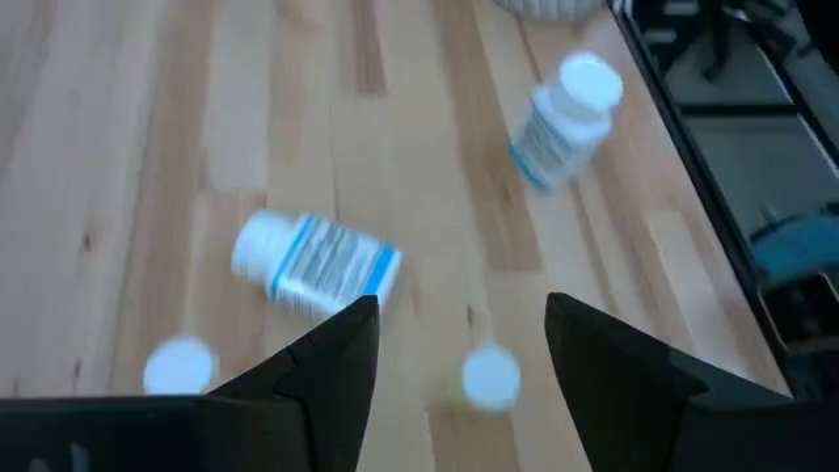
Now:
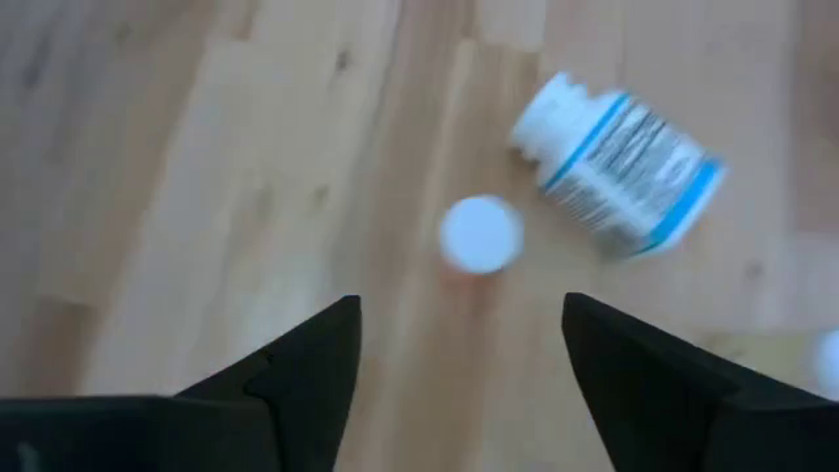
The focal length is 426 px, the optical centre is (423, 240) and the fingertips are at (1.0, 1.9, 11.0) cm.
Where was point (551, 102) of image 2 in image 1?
[253, 237]
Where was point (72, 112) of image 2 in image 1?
out of view
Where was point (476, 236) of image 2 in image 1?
[174, 373]
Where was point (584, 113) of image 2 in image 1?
[281, 239]
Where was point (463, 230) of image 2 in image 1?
[165, 372]
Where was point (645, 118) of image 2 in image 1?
[328, 232]
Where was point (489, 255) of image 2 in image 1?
[190, 386]
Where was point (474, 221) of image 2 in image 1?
[174, 363]
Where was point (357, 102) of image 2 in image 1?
[105, 274]
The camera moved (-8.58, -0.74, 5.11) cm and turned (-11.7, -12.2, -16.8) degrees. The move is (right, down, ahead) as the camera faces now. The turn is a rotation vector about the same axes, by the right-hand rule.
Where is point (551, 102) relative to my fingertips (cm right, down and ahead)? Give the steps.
Same point in image 1: (253, 237)
Lens distortion: small
With the camera's turn undone = (253, 237) rotated by (11.7, 12.2, 16.8) degrees = (367, 117)
Parallax in x = 367 - 551 = -184 px
Pixels from centre = 367 - 423 = -56 px
Depth = (focal length * move right - pixels from centre * move ahead) / parallax = (426 * (-8.58) - (-56) * 5.11) / (-184) = (-3655.08 - (-286.16)) / (-184) = -3368.92 / (-184) = 18.3 cm
Right of the camera = (x - centre x) * depth / focal length = (551 - 423) * 18.3 / 426 = 5.5 cm
Down from the camera = (y - centre y) * depth / focal length = (102 - 240) * 18.3 / 426 = -5.9 cm
Offset = (right, down, depth) - fingertips = (5.5, -5.9, 18.3) - (1.0, 1.9, 11.0) = (4.5, -7.8, 7.3) cm
If I closed now, would that point be between the fingertips? no
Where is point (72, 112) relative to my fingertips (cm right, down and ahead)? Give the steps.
Same point in image 1: out of view, so can't triangulate
Estimated depth ≈ 21.4 cm
Right of the camera ≈ -17.9 cm
Down from the camera ≈ -6.6 cm
Offset = (right, down, depth) - fingertips = (-17.9, -6.6, 21.4) - (1.0, 1.9, 11.0) = (-18.9, -8.5, 10.4) cm
If I closed now, would that point be between the fingertips? no
